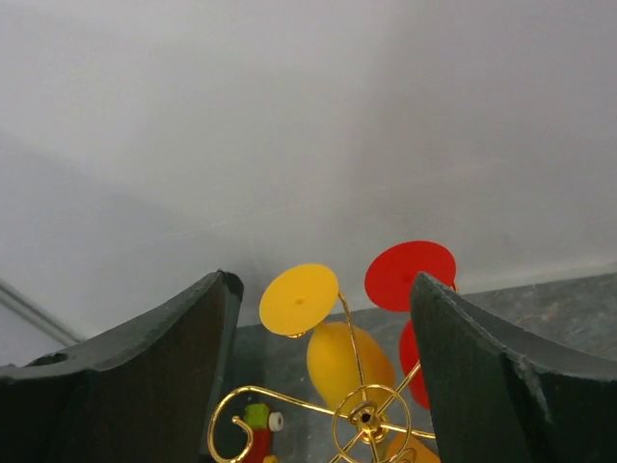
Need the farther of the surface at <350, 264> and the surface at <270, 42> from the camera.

The surface at <350, 264>.

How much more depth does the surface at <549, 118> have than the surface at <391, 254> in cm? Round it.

13 cm.

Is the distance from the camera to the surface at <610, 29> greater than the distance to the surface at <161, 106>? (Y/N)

N.

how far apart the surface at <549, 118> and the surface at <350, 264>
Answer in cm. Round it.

37 cm.

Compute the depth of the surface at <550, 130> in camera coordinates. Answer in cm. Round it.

50 cm.

